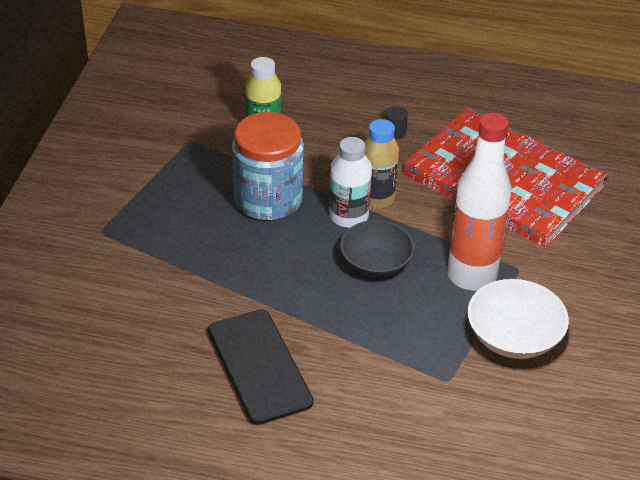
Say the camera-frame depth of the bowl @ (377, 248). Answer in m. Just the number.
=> 1.61
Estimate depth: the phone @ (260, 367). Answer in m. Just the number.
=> 1.47
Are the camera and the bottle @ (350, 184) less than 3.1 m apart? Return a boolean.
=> true
